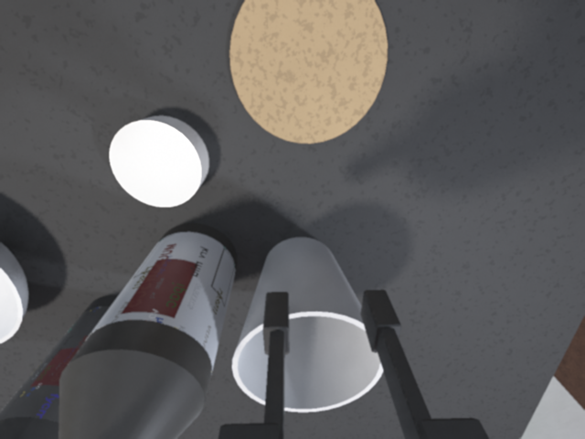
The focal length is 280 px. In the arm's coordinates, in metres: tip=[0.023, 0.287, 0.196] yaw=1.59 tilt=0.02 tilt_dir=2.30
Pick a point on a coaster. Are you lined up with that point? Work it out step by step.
Coaster: at (308, 64)
Spot straight below the gripper: (305, 199)
Gap right in the picture ~ 0.001 m
Gap up in the picture ~ 0.095 m
Picture right, in the arm's axes = (cos(yaw), sin(yaw)) = (cos(1.59), sin(1.59)) = (-0.019, 1.000)
Picture up, in the arm's axes = (-sin(yaw), cos(yaw)) = (-1.000, -0.019)
Move = gap right * picture right + gap up * picture up = 0.001 * (-0.019, 1.000) + 0.095 * (-1.000, -0.019) = (-0.095, -0.001) m
Target = tip + move = (0.023, 0.287) + (-0.095, -0.001) = (-0.072, 0.286) m
Distance to move = sqrt((-0.095)**2 + (-0.001)**2) = 0.095 m
Lined up (within 0.02 m)? 0.095 >= 0.02, so no
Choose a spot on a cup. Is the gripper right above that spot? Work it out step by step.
Cup: at (317, 344)
Spot straight below the gripper: (305, 199)
Gap right in the picture ~ 0.006 m
Gap up in the picture ~ -0.101 m
Picture right, in the arm's axes = (cos(yaw), sin(yaw)) = (cos(1.59), sin(1.59)) = (-0.019, 1.000)
Picture up, in the arm's axes = (-sin(yaw), cos(yaw)) = (-1.000, -0.019)
Move = gap right * picture right + gap up * picture up = 0.006 * (-0.019, 1.000) + (-0.101) * (-1.000, -0.019) = (0.101, 0.008) m
Target = tip + move = (0.023, 0.287) + (0.101, 0.008) = (0.124, 0.295) m
Distance to move = sqrt(0.101**2 + 0.008**2) = 0.101 m
Lined up (within 0.02 m)? 0.101 >= 0.02, so no
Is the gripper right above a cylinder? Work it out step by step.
Cylinder: at (159, 160)
Spot straight below the gripper: (305, 199)
Gap right in the picture ~ -0.098 m
Gap up in the picture ~ 0.041 m
Picture right, in the arm's axes = (cos(yaw), sin(yaw)) = (cos(1.59), sin(1.59)) = (-0.019, 1.000)
Picture up, in the arm's axes = (-sin(yaw), cos(yaw)) = (-1.000, -0.019)
Move = gap right * picture right + gap up * picture up = -0.098 * (-0.019, 1.000) + 0.041 * (-1.000, -0.019) = (-0.039, -0.099) m
Target = tip + move = (0.023, 0.287) + (-0.039, -0.099) = (-0.016, 0.188) m
Distance to move = sqrt((-0.039)**2 + (-0.099)**2) = 0.106 m
Lined up (within 0.02 m)? 0.106 >= 0.02, so no
